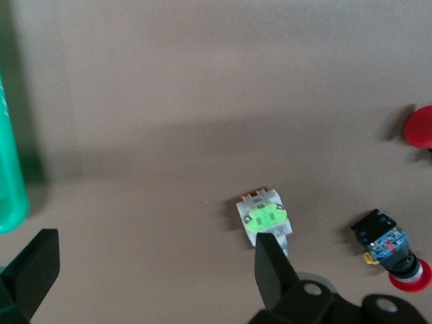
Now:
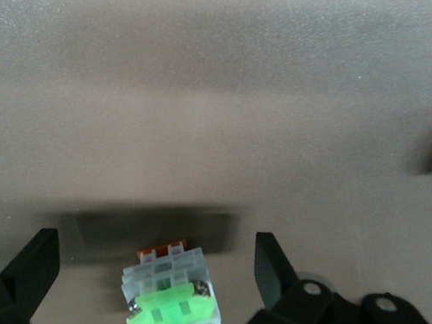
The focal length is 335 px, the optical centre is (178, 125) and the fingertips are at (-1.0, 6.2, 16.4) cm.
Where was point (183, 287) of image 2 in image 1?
[270, 206]
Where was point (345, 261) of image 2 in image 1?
[347, 186]
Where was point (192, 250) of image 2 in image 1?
[270, 191]
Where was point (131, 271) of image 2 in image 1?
[240, 203]
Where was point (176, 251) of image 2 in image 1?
[261, 192]
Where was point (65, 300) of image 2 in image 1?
[205, 225]
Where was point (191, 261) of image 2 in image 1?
[271, 195]
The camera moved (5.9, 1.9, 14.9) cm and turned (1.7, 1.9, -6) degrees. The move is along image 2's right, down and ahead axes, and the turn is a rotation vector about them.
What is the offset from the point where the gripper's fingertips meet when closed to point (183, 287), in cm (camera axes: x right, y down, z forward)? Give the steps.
Match in image 1: (270, 206)
Lens distortion: small
With the camera's turn undone = (270, 206) rotated by (-1.7, -1.9, 6) degrees = (249, 225)
Shift in x = 249 − 183 = 66 px
Pixels from centre = 249 − 178 = 71 px
Depth = (focal length × move right − pixels from centre × move ahead) ÷ shift = (335 × 5.9 − 71 × 14.9) ÷ 66 = (1976.5 − 1057.9) ÷ 66 = 918.6 ÷ 66 = 13.9 cm
Right of the camera = (x − centre x) × depth ÷ focal length = (183 − 178) × 13.9 ÷ 335 = 0.2 cm
Down from the camera = (y − centre y) × depth ÷ focal length = (287 − 125) × 13.9 ÷ 335 = 6.7 cm
From the fingertips = (right, down, depth) − fingertips = (0.2, 6.7, 13.9) − (-1.0, 6.2, 16.4) = (1.2, 0.5, -2.5) cm
Would closing now pinch that exact spot? maybe
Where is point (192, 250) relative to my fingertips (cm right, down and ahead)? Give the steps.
Match in image 1: (270, 191)
Lens distortion: small
With the camera's turn undone = (270, 191) rotated by (-1.7, -1.9, 6) degrees = (251, 209)
Shift in x = 251 − 192 = 59 px
Pixels from centre = 251 − 178 = 73 px
Depth = (focal length × move right − pixels from centre × move ahead) ÷ shift = (335 × 5.9 − 73 × 14.9) ÷ 59 = (1976.5 − 1087.7) ÷ 59 = 888.8 ÷ 59 = 15.1 cm
Right of the camera = (x − centre x) × depth ÷ focal length = (192 − 178) × 15.1 ÷ 335 = 0.6 cm
Down from the camera = (y − centre y) × depth ÷ focal length = (250 − 125) × 15.1 ÷ 335 = 5.6 cm
From the fingertips = (right, down, depth) − fingertips = (0.6, 5.6, 15.1) − (-1.0, 6.2, 16.4) = (1.6, -0.6, -1.3) cm
Would closing now pinch that exact spot? yes
